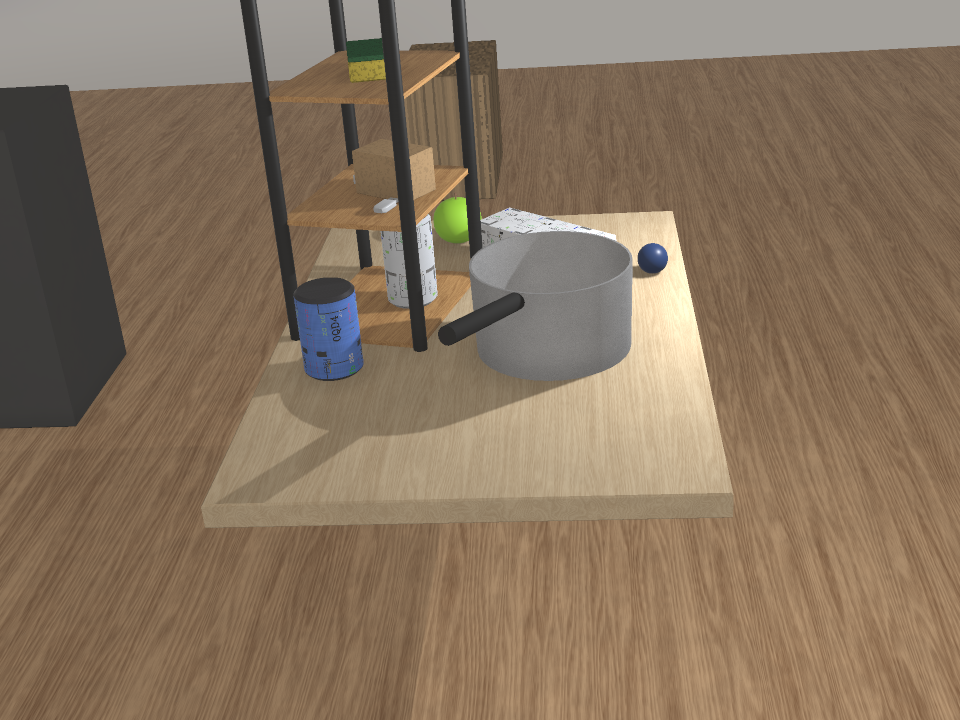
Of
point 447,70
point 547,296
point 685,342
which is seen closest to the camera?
point 547,296

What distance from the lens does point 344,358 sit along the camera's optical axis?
1518 mm

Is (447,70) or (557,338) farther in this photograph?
(447,70)

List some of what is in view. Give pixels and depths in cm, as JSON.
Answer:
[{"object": "sponge", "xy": [365, 60], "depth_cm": 151.9}, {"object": "pot", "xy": [549, 320], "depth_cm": 145.5}]

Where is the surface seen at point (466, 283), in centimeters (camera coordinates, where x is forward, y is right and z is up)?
(175.6, -1.9, 10.8)

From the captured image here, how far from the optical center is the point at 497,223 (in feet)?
5.863

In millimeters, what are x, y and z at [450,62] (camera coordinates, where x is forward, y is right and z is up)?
(1609, -38, 383)

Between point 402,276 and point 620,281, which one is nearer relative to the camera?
point 620,281

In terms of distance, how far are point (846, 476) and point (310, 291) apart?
5.244 ft

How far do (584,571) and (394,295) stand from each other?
984 mm

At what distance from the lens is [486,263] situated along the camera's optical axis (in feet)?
5.208

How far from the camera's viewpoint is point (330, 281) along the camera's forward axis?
1.528 meters

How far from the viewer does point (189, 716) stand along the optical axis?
7.125 feet

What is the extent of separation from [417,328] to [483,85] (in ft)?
9.323

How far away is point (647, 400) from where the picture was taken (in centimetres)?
143.5

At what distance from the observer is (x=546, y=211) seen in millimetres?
4301

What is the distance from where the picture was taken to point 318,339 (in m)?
1.502

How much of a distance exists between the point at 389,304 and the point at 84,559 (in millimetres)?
1253
